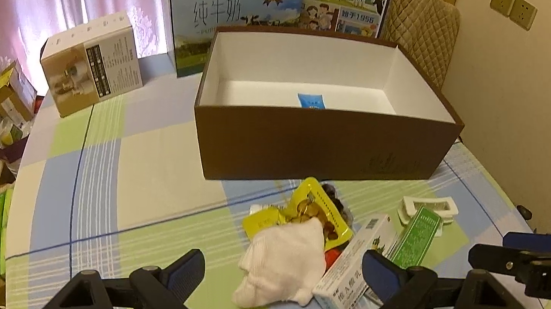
the white cloth located at [284, 262] to the box located at [384, 123] dist (cm)	19
the white cloth located at [284, 262] est. width (cm)	8
larger camera distance the white cloth located at [284, 262] or the box located at [384, 123]	box
